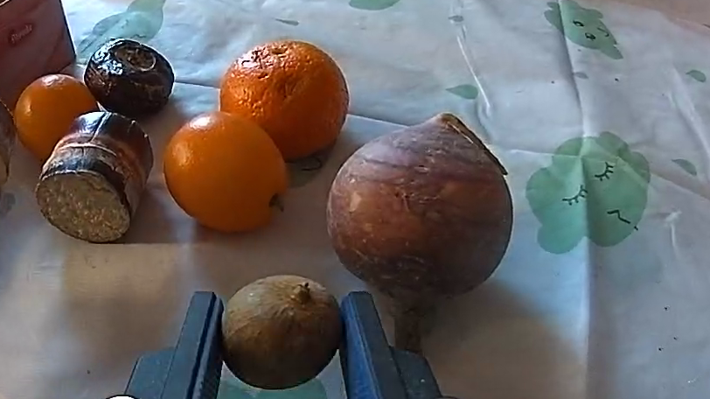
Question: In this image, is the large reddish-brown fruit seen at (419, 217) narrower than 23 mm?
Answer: No

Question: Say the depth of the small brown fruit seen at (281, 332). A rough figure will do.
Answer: 104 mm

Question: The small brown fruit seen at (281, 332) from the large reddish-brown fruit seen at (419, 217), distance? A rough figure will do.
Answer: 41 mm

